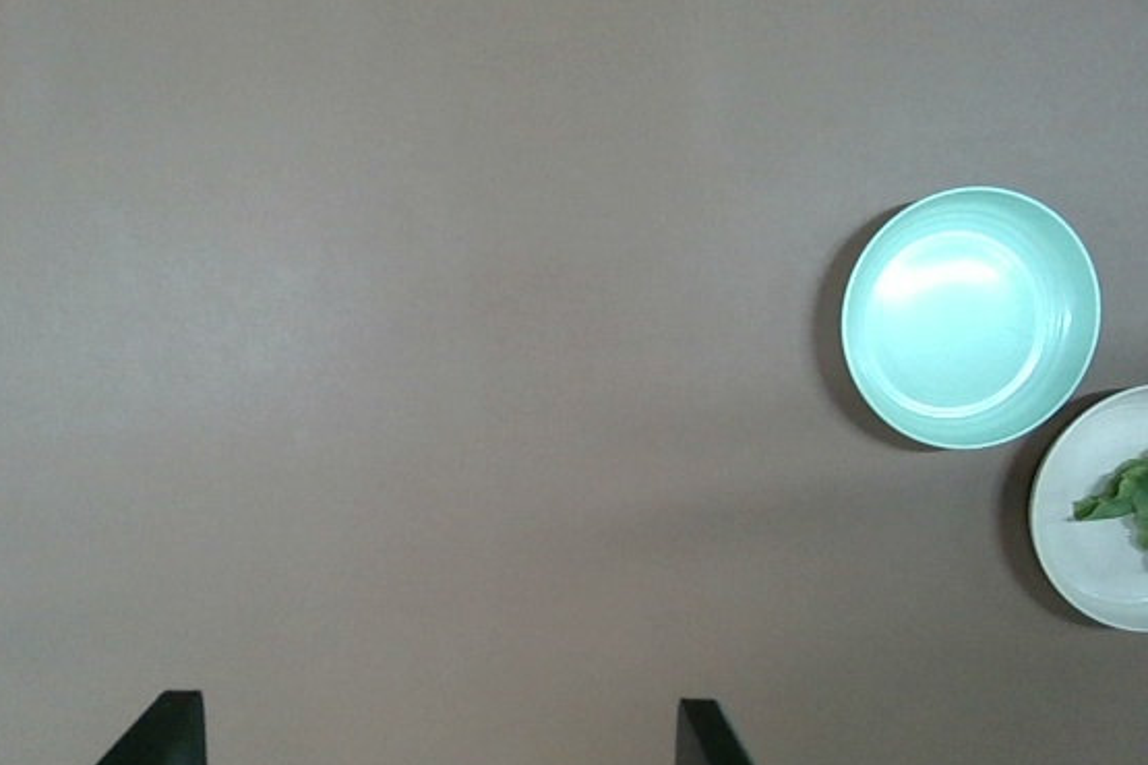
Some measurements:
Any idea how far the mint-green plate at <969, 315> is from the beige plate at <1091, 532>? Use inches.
It's about 8.1 inches.
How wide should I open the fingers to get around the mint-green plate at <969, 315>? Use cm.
Best guess: 19.5 centimetres.
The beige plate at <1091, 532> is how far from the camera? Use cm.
Close to 64.4 centimetres.
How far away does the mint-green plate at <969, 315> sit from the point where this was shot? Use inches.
Its depth is about 24.6 inches.
